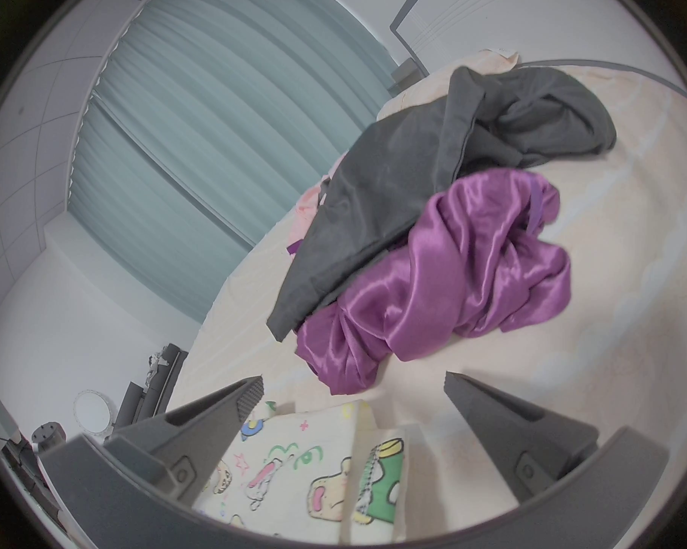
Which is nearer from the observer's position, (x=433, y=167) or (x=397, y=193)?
(x=433, y=167)

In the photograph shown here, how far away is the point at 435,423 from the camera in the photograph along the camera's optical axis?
8.5 cm

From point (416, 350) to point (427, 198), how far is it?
0.104m

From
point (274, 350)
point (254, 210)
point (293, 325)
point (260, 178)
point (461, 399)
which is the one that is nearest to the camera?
point (461, 399)

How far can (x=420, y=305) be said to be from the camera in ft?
0.303

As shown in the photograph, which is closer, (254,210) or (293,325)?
(293,325)

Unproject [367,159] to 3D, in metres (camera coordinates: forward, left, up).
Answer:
(0.220, -0.029, 0.142)

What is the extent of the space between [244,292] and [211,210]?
123.3cm

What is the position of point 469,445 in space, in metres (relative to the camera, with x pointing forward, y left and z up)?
(0.066, -0.063, -0.085)

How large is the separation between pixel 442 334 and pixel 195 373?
0.769 metres

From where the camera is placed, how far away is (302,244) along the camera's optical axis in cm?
25.0

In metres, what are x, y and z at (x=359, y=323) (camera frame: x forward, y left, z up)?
(0.117, -0.010, -0.030)

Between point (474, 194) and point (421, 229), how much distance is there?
3.9 centimetres

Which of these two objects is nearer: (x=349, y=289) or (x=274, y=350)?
(x=349, y=289)

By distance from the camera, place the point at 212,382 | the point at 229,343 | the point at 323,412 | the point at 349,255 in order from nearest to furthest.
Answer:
1. the point at 323,412
2. the point at 349,255
3. the point at 212,382
4. the point at 229,343

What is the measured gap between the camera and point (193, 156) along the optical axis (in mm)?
1128

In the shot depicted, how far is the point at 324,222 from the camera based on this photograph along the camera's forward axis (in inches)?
8.99

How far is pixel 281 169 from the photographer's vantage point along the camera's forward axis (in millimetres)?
1288

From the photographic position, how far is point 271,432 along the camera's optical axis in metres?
0.121

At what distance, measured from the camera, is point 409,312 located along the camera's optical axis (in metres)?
0.095

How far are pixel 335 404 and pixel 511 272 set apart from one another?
0.151 meters

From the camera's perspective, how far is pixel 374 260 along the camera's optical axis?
147mm

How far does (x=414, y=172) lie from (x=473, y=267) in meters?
0.102
